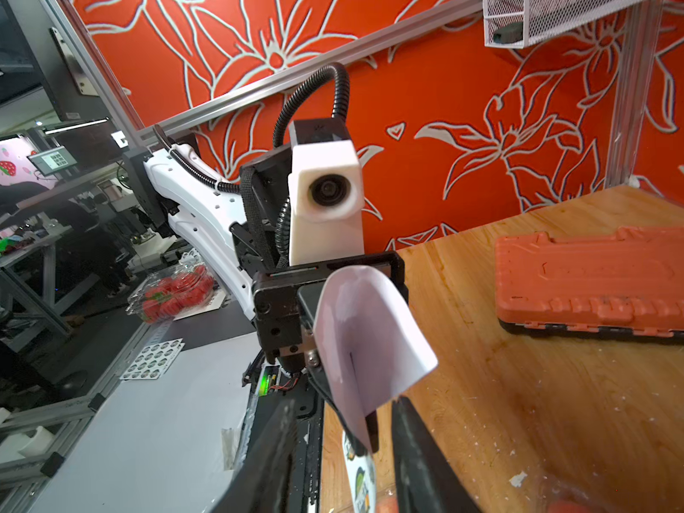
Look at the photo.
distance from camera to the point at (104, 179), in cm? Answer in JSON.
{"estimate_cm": 78.1}
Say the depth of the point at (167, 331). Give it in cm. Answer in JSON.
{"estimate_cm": 78.3}
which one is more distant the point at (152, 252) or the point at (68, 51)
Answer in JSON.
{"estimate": "point at (152, 252)"}
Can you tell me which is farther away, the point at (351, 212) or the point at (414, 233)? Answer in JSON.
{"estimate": "point at (414, 233)"}
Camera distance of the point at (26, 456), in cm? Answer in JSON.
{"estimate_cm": 56.9}
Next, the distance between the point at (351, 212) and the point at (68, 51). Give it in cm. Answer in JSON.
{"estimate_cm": 82.0}
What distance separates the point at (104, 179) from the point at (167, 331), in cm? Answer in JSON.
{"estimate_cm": 42.0}
